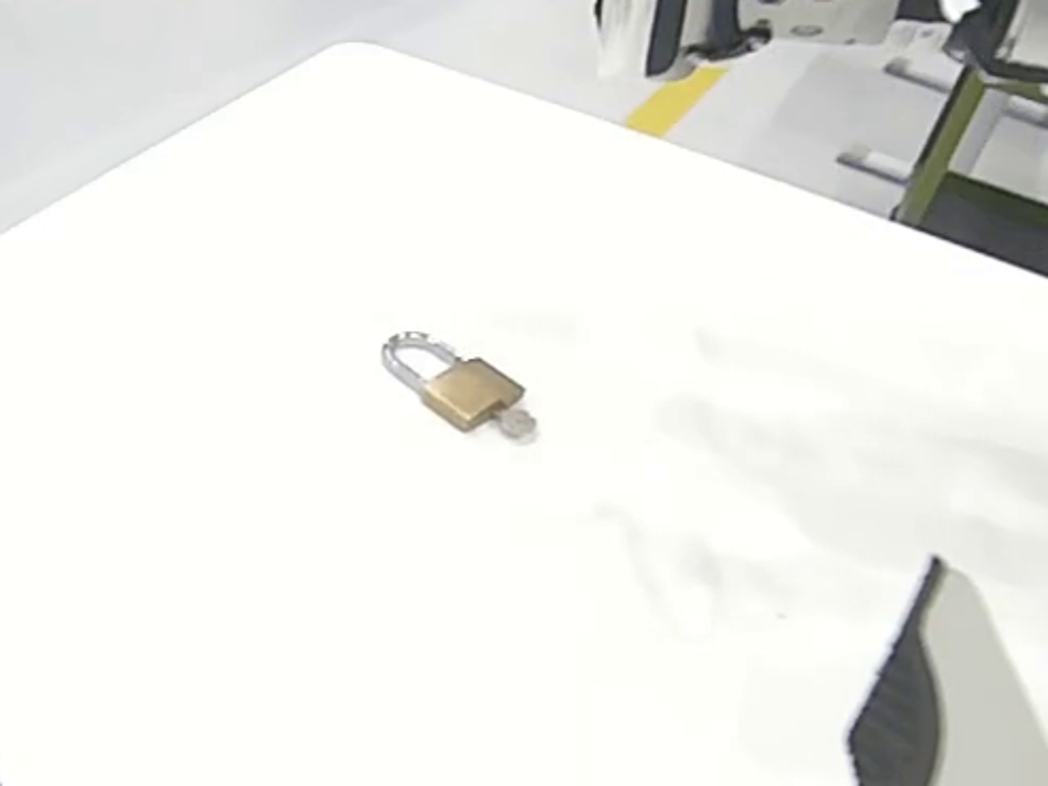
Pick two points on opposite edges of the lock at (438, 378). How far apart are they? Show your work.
Physical size: about 8.8 cm
Edge pixels: (384, 351), (534, 426)
Apparent size = sqrt((534 - 384)^2 + (426 - 351)^2) = 168 px
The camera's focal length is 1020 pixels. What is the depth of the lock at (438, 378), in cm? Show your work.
Distance = focal length * physical size / apparent size = 1020 * 8.8 / 168 = 53.4 cm
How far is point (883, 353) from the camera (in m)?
0.608
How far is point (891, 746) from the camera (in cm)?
10.8
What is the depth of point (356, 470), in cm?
46.9
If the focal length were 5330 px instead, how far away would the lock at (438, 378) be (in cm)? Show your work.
Distance = focal length * physical size / apparent size = 5330 * 8.8 / 168 = 279.2 cm
